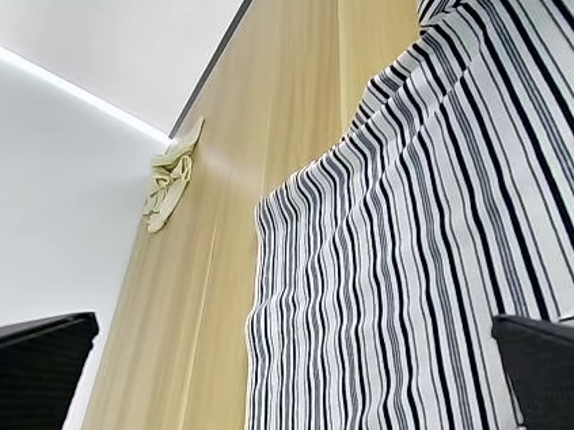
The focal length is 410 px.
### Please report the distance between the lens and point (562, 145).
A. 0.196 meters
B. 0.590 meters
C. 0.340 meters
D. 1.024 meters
A.

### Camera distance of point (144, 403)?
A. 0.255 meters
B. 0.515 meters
B.

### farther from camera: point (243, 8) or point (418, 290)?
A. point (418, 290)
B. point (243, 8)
B.

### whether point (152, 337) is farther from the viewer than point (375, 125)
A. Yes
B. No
A.

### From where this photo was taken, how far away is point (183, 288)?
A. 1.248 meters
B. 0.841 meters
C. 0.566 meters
C.

